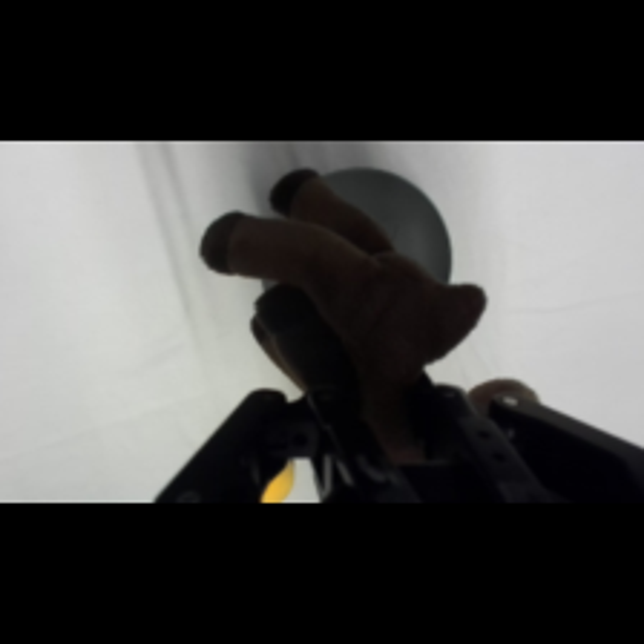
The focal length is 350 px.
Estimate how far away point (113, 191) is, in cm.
34.2
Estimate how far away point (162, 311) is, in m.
0.377
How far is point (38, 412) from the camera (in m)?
0.397
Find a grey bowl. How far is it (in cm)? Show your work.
Position in the image: (409, 222)
Opposite edges: (354, 169), (450, 260)
Size in pixels = √((450 − 354)² + (260 − 169)²) = 132 px
True size ≈ 12.0 cm
Depth = focal length × true size / size in pixels = 350 × 12.0 / 132 = 31.8 cm
